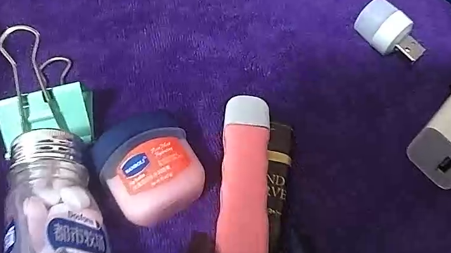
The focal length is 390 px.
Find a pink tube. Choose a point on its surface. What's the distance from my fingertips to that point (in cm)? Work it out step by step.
Where the fingertips would meet: at (252, 246), depth ≈ 13.1 cm
Pink tube: at (242, 224), depth ≈ 11.9 cm
Forward = object depth - fingertip depth = 11.9 - 13.1 = -1.2 cm
Right of the fingertips ≈ -0.3 cm
Down from the fingertips ≈ -1.0 cm
Total distance = sqrt(forward^2 + right^2 + down^2) = sqrt((-1.2)^2 + (-0.3)^2 + (-1.0)^2) = 1.6 cm
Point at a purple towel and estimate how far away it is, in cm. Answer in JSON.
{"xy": [182, 13], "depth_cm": 18.9}
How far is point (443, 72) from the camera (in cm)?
18.5
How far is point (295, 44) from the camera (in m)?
0.184
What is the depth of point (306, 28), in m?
0.190
